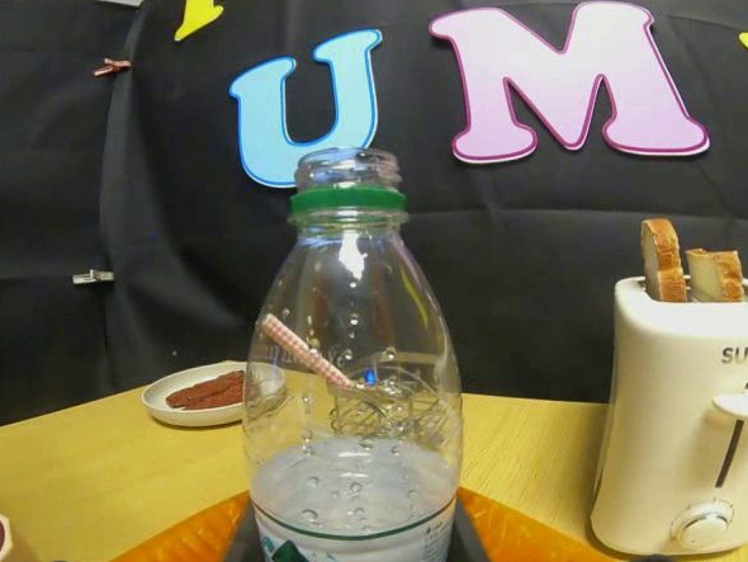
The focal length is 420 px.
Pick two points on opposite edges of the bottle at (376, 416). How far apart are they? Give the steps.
Actual span ≈ 5.7 cm
Opposite edges: (244, 416), (460, 416)
Span in pixels = 460 - 244 = 216 px
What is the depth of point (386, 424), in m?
0.10
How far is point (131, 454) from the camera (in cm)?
38.2
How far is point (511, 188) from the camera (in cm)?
46.3
